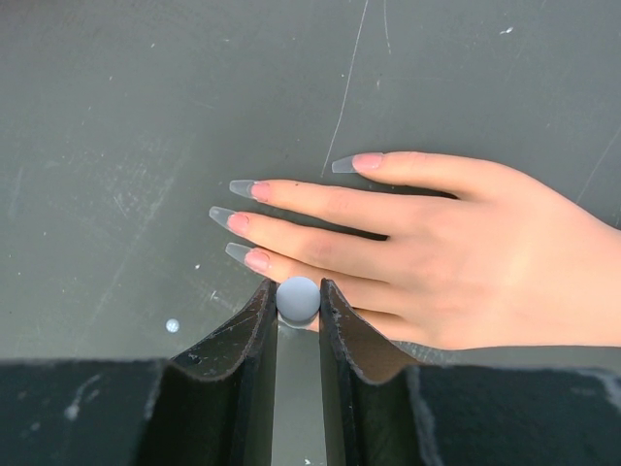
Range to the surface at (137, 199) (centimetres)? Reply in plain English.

The range from the camera to the surface at (137, 199) is 19.5 centimetres.

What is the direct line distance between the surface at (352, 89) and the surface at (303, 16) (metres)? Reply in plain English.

Straight-line distance, the surface at (352, 89) to the surface at (303, 16): 0.047 metres.

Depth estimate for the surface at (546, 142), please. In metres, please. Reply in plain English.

From the lens, the surface at (546, 142) is about 0.190 metres away.

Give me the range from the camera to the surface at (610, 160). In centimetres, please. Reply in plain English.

Measured from the camera, the surface at (610, 160) is 18.9 centimetres away.

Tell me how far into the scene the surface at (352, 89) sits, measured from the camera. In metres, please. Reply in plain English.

In this image, the depth of the surface at (352, 89) is roughly 0.194 metres.

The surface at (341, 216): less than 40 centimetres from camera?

yes

